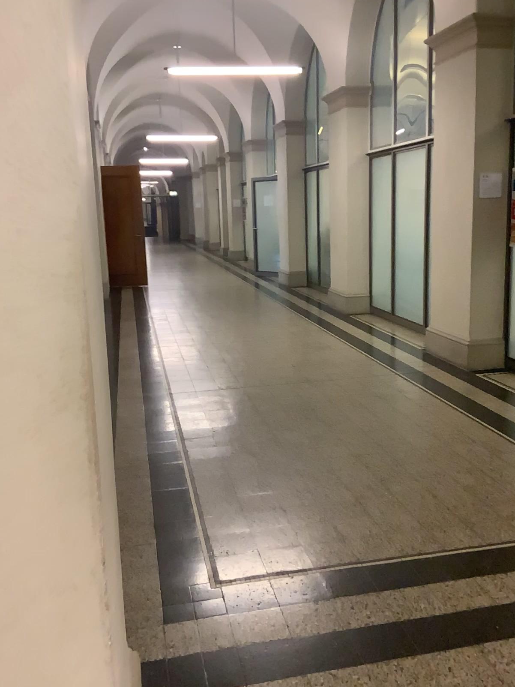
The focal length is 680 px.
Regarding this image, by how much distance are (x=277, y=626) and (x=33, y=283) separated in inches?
73.9

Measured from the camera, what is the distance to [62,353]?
1.08 metres

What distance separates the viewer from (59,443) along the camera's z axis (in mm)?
1107

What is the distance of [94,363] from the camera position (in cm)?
116

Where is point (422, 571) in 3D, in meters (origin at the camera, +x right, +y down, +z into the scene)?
(0.68, 0.94, 2.83)

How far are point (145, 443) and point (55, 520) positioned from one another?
11.0ft

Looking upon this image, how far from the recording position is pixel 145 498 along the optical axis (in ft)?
11.9

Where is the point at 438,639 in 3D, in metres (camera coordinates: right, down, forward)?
(0.63, 1.03, 2.39)

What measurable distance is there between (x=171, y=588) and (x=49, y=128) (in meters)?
2.18

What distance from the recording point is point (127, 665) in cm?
155

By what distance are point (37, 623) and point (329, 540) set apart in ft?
7.04

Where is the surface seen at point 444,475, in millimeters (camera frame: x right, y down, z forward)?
(1043, 735, 3805)

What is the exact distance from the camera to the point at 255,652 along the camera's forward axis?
2.37 metres

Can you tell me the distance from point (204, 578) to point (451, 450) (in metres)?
1.97

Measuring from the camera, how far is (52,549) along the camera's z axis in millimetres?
1126

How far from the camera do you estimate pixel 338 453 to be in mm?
4199

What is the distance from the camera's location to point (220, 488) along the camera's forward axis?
3722mm
